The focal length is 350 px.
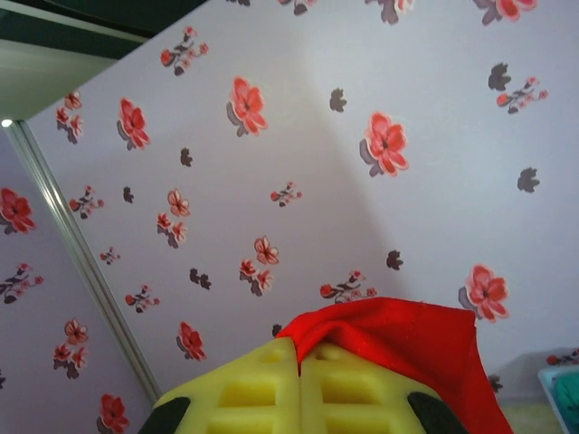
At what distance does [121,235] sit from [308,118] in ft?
1.916

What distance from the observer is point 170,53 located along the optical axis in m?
0.739

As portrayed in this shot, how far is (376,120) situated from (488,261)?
33.3 centimetres

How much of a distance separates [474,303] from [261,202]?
1.546ft

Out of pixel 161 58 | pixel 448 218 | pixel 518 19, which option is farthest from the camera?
pixel 161 58

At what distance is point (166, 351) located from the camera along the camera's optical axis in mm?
983

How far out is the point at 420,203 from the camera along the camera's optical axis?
66.1 cm

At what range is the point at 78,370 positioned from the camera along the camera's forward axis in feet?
2.878

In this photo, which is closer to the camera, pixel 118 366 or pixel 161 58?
pixel 161 58

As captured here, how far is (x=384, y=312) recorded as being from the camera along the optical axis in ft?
0.310

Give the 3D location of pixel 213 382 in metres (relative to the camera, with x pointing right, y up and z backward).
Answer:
(-0.016, -0.032, -0.069)

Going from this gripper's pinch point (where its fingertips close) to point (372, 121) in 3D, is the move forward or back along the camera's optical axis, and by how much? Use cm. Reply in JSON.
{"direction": "forward", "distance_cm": 55.6}

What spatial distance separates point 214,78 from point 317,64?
21.7 cm

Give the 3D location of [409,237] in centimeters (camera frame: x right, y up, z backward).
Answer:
(22.8, -3.8, -68.4)

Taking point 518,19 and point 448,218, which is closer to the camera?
point 518,19

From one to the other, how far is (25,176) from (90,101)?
0.903 ft

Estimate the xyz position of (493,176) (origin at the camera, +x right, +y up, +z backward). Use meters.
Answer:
(0.350, 0.071, -0.608)

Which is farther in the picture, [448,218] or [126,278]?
[126,278]

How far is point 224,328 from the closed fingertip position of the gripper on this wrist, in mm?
854

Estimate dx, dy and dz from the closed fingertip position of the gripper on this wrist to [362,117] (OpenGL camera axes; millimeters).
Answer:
(128, 223, -560)

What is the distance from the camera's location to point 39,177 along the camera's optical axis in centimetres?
91.7

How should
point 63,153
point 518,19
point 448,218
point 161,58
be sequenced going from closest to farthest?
point 518,19 → point 448,218 → point 161,58 → point 63,153

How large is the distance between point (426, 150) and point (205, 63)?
1.547 ft

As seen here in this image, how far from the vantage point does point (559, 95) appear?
0.546 m

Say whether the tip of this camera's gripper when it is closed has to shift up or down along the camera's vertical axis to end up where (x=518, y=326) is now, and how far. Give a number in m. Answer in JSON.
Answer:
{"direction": "down", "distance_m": 0.170}

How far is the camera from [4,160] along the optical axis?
868mm

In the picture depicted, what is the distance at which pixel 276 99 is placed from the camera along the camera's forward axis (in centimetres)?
69.4
